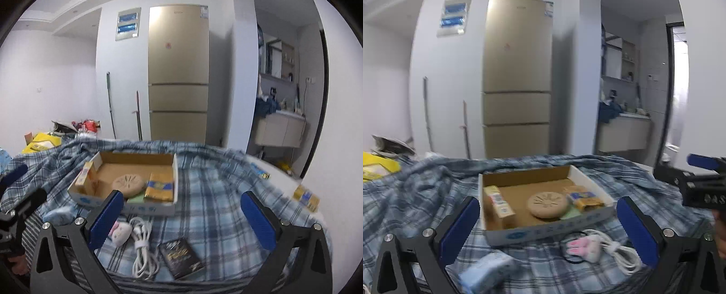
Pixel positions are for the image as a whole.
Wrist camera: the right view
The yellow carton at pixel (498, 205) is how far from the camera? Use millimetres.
~237 mm
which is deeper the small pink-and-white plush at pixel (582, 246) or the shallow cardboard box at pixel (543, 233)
the shallow cardboard box
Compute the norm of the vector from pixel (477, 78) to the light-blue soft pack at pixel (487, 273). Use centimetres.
~168.7 cm
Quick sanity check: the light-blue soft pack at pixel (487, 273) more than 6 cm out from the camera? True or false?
true
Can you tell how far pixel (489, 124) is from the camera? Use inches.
~46.7 in
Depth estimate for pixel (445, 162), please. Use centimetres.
~38.8 cm
